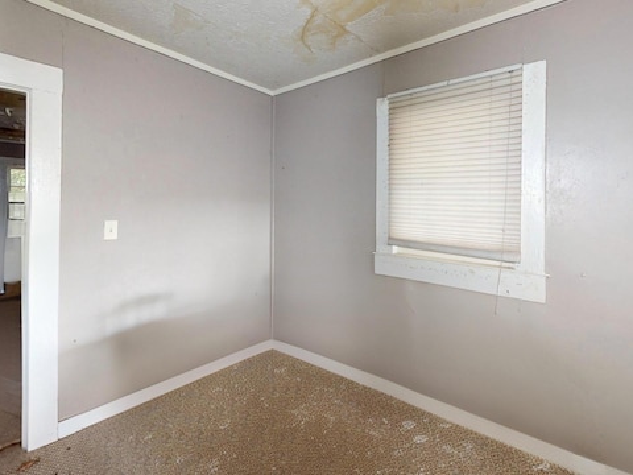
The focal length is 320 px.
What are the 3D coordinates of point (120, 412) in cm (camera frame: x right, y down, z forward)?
(-123, 110, 199)

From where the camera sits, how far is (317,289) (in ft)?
8.72

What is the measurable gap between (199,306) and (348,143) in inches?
65.9

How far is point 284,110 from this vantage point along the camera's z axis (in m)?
2.81

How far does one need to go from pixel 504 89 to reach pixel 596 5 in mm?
456

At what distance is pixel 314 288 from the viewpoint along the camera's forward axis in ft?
8.77

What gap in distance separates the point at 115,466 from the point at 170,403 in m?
0.54

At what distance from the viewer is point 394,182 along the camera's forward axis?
218cm

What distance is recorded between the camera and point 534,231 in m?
1.66

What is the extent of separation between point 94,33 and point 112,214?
1.03m

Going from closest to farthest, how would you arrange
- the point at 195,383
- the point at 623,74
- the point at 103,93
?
the point at 623,74
the point at 103,93
the point at 195,383

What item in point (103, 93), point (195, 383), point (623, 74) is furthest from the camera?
point (195, 383)

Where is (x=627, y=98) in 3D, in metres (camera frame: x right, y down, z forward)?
(1.37, -0.62, 1.44)

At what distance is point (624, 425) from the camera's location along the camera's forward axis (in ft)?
4.86

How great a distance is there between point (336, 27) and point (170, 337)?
7.48ft

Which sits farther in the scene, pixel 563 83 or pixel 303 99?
pixel 303 99

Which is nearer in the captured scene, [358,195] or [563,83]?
[563,83]

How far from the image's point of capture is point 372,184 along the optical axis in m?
2.28

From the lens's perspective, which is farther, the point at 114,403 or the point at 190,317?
the point at 190,317

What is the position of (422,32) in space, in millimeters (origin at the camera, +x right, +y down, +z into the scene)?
(629, -1216, 1913)

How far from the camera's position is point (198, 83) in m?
2.34

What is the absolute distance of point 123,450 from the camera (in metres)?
1.68

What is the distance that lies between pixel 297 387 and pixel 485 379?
1240mm
